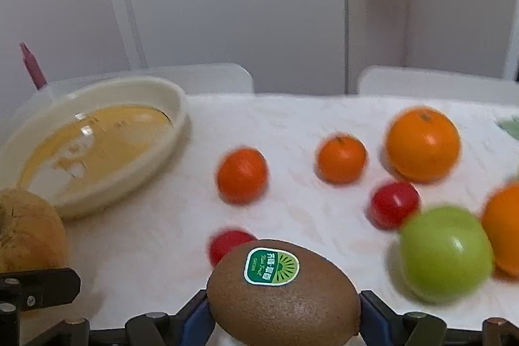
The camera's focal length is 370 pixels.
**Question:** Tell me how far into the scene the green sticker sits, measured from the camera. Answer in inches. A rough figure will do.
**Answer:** Approximately 5 in

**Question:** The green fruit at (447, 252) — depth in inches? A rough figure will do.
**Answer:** Approximately 6 in

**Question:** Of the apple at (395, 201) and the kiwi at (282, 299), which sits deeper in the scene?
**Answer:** The apple

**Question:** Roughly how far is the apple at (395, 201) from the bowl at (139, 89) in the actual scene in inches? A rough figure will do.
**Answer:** Approximately 11 in

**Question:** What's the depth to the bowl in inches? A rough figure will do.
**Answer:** Approximately 14 in

